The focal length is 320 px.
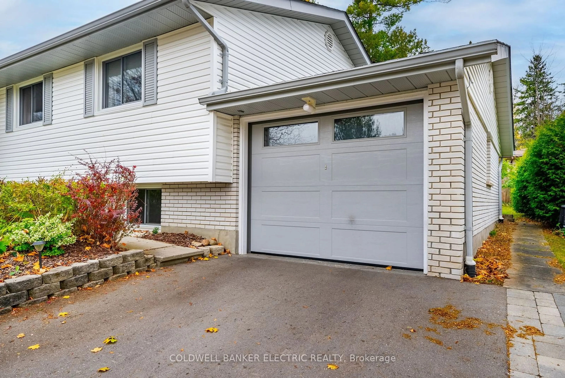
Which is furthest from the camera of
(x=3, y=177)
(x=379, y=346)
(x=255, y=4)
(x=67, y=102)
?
(x=3, y=177)

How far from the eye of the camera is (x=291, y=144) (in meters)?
5.73

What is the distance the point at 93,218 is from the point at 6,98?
8.15m

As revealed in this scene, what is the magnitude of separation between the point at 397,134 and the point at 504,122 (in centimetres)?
772

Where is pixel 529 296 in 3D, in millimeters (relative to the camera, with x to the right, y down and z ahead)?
(2804, 1214, 3605)

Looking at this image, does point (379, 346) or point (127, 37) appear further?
point (127, 37)

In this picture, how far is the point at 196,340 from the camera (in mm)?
2654

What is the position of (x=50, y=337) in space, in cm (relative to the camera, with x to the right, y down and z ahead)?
(-198, 127, 272)

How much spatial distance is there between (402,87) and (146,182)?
4.97 metres

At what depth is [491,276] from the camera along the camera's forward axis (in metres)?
4.35

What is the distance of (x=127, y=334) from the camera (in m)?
2.77

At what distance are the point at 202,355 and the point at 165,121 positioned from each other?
16.2 ft

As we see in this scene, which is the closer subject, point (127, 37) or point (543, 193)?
point (127, 37)

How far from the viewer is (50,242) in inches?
165

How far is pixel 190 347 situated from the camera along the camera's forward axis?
2.55 m

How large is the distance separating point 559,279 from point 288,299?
145 inches

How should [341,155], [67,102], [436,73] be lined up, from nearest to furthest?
[436,73]
[341,155]
[67,102]

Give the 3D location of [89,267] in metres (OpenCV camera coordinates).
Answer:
(-2.42, 0.98, 4.00)

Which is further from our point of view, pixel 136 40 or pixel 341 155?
pixel 136 40

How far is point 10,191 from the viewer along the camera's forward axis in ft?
15.7

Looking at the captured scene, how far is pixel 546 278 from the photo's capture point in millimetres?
4301

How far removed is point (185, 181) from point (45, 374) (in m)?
3.97

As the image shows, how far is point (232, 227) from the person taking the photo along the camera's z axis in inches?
237
